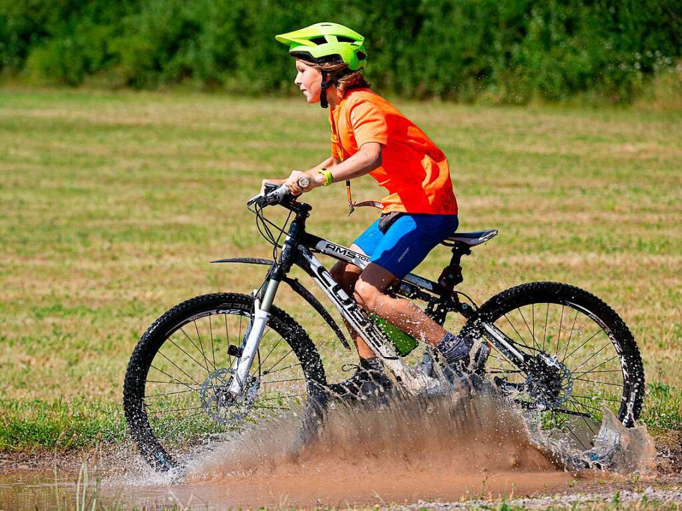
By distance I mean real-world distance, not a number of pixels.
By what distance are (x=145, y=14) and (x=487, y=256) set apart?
184 ft

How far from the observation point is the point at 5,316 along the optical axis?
1958 cm

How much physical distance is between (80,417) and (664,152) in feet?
93.5

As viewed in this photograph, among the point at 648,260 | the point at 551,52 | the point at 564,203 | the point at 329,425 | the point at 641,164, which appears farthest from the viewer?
the point at 551,52

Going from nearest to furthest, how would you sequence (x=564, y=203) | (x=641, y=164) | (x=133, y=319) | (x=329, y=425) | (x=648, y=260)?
(x=329, y=425), (x=133, y=319), (x=648, y=260), (x=564, y=203), (x=641, y=164)

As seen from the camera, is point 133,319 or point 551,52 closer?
point 133,319

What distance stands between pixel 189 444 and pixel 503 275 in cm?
1000

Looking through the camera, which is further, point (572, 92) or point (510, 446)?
point (572, 92)

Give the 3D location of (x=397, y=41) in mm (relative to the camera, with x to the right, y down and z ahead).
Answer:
(1596, -6028, 65125)

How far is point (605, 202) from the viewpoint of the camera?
31047 millimetres

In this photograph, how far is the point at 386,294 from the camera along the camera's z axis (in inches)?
433

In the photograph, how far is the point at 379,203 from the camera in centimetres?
1148

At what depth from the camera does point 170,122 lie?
5647cm

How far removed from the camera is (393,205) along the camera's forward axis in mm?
11094

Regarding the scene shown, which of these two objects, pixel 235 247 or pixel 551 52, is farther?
pixel 551 52

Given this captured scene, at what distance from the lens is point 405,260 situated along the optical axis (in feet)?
35.9

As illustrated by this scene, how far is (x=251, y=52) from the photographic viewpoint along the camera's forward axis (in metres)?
70.9

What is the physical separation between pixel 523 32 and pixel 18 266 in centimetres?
3550

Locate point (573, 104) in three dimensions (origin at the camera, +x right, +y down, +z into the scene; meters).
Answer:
(5.59, -3.65, 55.69)

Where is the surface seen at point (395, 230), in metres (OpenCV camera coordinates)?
(0.26, -0.12, 10.98)

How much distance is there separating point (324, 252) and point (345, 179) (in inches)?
23.7

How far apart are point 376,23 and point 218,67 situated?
9460 millimetres

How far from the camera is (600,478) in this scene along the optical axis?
10945mm
